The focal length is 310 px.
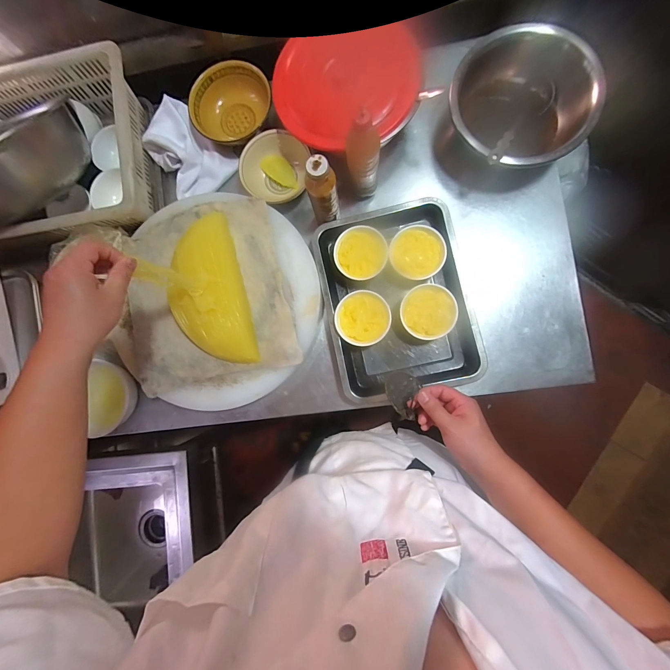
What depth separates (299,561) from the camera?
0.851 feet

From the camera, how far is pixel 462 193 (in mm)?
690

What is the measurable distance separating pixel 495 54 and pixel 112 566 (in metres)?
1.680

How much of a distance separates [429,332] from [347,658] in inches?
21.00

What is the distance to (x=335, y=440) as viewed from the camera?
0.569 m

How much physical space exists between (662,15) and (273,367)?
109.8 cm

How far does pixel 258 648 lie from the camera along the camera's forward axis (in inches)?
7.75

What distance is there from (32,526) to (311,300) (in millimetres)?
489

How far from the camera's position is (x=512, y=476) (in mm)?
404

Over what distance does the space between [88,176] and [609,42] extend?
1.270 m

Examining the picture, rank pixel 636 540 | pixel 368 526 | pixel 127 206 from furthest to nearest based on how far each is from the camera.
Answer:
pixel 636 540
pixel 127 206
pixel 368 526

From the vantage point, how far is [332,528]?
0.964 ft

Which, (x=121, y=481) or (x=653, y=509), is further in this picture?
(x=653, y=509)

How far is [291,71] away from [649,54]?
0.828 m

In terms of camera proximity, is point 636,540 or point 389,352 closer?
point 389,352

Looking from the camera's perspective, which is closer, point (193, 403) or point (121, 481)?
point (193, 403)

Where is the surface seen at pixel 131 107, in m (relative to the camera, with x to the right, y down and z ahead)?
(-0.460, -0.515, 0.696)

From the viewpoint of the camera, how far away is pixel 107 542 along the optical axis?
3.218 feet

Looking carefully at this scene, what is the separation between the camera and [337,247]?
0.650 m

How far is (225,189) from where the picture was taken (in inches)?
28.75

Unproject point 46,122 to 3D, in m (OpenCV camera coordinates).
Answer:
(-0.555, -0.410, 0.592)

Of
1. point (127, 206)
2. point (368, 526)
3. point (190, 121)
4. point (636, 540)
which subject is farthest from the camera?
point (636, 540)

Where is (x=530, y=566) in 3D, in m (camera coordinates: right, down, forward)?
(0.170, 0.202, 0.267)
